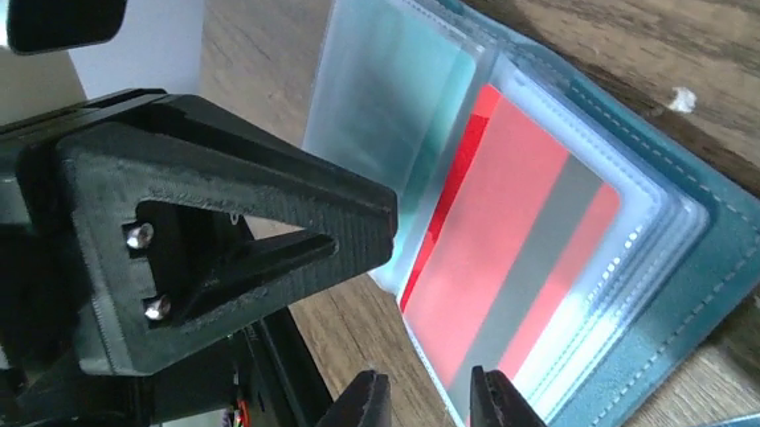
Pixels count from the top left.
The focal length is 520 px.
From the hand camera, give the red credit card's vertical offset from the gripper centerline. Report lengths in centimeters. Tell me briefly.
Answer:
Target offset 1.7cm up.
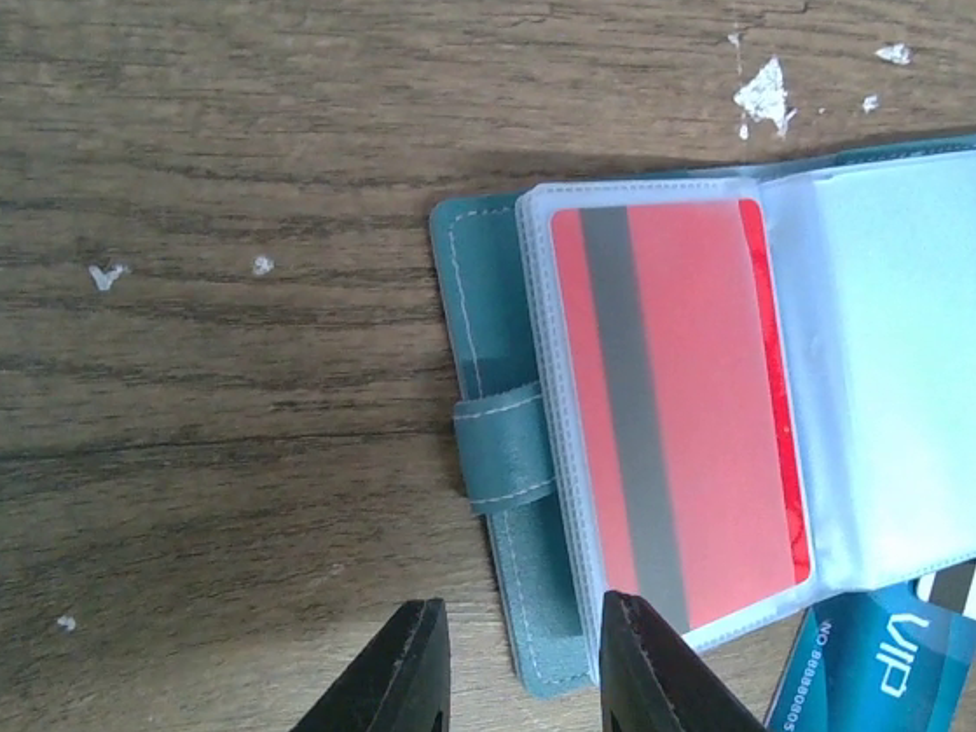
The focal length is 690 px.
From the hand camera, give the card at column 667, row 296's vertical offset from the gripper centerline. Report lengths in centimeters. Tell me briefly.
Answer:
Target offset 3.1cm up.
